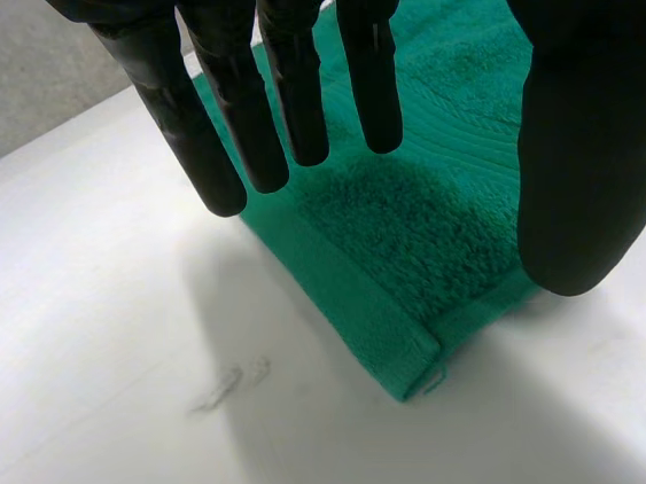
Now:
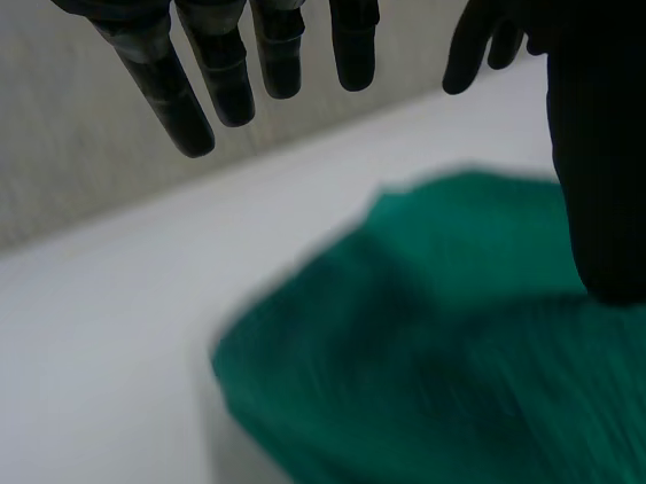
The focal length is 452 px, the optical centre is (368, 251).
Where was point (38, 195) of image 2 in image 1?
[97, 46]
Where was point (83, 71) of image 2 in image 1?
out of view
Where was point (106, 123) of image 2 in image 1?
out of view
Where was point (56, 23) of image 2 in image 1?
out of view
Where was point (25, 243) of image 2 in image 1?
[95, 101]
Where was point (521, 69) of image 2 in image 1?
out of view
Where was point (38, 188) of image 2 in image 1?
[96, 38]
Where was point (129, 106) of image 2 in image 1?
out of view
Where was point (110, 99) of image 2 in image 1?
out of view
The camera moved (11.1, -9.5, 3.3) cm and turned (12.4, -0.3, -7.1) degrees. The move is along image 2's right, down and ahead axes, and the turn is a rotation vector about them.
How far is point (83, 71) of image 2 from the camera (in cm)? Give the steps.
In image 1: out of view, so can't triangulate
Depth by eye ≈ 53.4 cm
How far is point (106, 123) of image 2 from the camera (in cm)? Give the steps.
In image 1: out of view, so can't triangulate
Depth by eye ≈ 56.1 cm
